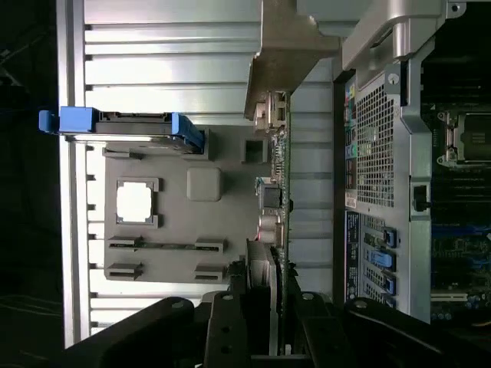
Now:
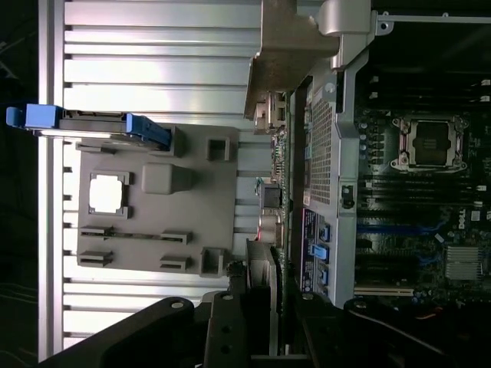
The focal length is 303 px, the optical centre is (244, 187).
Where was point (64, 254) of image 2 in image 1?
[89, 268]
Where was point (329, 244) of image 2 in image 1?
[396, 250]
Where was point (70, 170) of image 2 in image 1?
[93, 178]
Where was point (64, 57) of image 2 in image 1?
[85, 59]
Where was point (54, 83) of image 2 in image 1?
[75, 87]
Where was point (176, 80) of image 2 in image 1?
[205, 78]
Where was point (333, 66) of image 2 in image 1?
[397, 55]
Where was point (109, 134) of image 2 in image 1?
[150, 137]
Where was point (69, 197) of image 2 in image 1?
[93, 206]
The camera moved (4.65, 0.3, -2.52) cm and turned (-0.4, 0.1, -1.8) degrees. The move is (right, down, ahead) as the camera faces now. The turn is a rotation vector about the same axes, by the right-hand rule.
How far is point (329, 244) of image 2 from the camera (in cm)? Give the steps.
Match in image 1: (396, 250)
Lens distortion: small
With the camera's turn undone = (396, 250) rotated by (0.4, -0.1, 1.8) degrees = (393, 252)
Parallax in x = 393 − 329 = 64 px
Pixels from centre = 393 − 244 = 149 px
Depth = (focal length × move right − pixels from centre × move ahead) ÷ parallax = (303 × 4.65 − 149 × (-2.52)) ÷ 64 = (1408.95 − (-375.48)) ÷ 64 = 1784.43 ÷ 64 = 27.9 cm
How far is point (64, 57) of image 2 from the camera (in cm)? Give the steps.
Match in image 1: (85, 59)
Lens distortion: small
With the camera's turn undone = (85, 59) rotated by (0.4, -0.1, 1.8) degrees = (88, 51)
Parallax in x = 88 − 64 = 24 px
Pixels from centre = 88 − 244 = -156 px
Depth = (focal length × move right − pixels from centre × move ahead) ÷ parallax = (303 × 4.65 − (-156) × (-2.52)) ÷ 24 = (1408.95 − 393.12) ÷ 24 = 1015.83 ÷ 24 = 42.3 cm
